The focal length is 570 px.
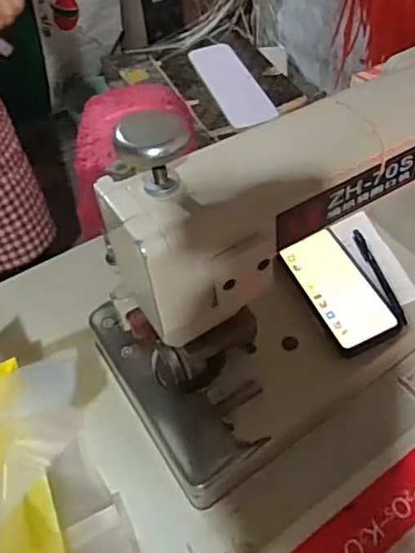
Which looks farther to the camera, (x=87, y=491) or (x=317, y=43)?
(x=317, y=43)

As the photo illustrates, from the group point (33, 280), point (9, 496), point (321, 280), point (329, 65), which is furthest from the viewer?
point (329, 65)

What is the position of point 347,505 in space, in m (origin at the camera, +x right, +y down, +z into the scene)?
(0.138, 0.218, 0.565)

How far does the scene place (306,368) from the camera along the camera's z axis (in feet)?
2.000

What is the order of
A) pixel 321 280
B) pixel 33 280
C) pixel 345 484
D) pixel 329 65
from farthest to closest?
1. pixel 329 65
2. pixel 33 280
3. pixel 321 280
4. pixel 345 484

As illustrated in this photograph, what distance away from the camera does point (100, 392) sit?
66.1 centimetres

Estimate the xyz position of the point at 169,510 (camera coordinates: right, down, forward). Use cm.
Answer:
(-3.2, 22.1, 58.8)

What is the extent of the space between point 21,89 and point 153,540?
1589mm

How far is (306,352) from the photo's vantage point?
0.614 meters

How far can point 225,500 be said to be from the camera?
58.0cm

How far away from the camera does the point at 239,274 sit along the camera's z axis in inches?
18.06

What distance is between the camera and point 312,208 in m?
0.467

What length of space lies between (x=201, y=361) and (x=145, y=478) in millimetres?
142

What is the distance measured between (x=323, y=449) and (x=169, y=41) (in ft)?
5.092

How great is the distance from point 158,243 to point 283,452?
0.302 m

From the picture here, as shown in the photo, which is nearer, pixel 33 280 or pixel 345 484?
pixel 345 484

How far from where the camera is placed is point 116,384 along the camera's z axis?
2.185ft

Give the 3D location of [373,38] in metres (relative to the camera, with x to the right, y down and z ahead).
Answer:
(0.353, -0.505, 1.126)

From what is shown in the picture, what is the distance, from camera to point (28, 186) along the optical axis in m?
1.235

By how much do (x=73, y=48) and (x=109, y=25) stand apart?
0.437ft

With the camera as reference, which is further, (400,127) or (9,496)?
(400,127)

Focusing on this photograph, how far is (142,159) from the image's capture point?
0.393 meters

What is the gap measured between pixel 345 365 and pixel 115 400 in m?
0.252
